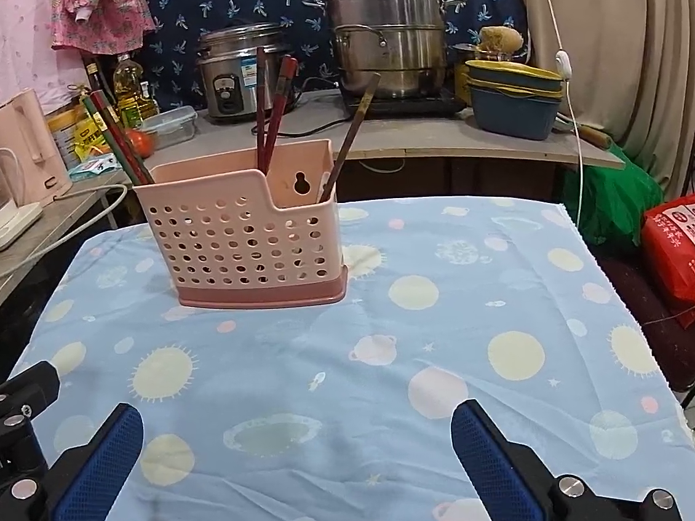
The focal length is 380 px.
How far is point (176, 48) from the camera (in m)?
1.03
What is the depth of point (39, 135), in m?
0.55
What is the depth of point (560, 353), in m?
0.28
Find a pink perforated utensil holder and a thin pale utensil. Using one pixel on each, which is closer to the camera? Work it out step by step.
Pink perforated utensil holder: at (241, 239), depth ≈ 34.5 cm
Thin pale utensil: at (350, 133), depth ≈ 31.2 cm
Depths: 31.2 < 34.5
Closer to the camera: thin pale utensil
